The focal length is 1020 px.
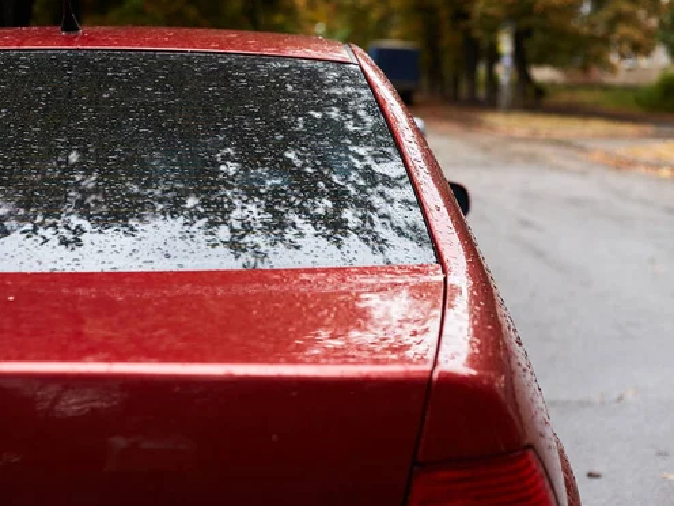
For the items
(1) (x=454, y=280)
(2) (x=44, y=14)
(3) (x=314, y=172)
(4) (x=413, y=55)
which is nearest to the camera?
(1) (x=454, y=280)

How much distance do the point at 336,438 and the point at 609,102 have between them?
43042mm

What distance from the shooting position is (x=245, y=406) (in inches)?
56.5

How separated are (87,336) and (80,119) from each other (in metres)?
0.90

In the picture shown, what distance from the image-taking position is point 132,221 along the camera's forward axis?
75.6 inches

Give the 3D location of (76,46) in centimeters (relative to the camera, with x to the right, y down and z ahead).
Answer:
(-66, -52, 259)

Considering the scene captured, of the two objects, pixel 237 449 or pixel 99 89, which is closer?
pixel 237 449

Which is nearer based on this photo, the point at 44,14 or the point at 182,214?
the point at 182,214

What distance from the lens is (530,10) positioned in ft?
115

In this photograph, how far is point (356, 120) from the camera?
2.38 metres

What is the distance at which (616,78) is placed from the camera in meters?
47.7

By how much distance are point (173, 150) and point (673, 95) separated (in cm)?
4038

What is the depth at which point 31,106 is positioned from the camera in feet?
7.61

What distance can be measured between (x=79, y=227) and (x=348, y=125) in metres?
0.73

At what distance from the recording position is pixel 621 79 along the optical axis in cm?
4762

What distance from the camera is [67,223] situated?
75.0 inches

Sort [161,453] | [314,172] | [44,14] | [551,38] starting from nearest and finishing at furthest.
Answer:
[161,453] → [314,172] → [44,14] → [551,38]

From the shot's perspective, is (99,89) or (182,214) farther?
(99,89)

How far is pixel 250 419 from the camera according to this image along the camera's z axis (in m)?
1.44

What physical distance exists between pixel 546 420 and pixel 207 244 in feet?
2.23

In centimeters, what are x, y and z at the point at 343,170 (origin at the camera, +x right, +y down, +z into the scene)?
(1, -17, 216)

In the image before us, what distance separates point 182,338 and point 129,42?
4.44 ft

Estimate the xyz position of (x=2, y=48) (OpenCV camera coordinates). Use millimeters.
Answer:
(-846, -516, 2565)
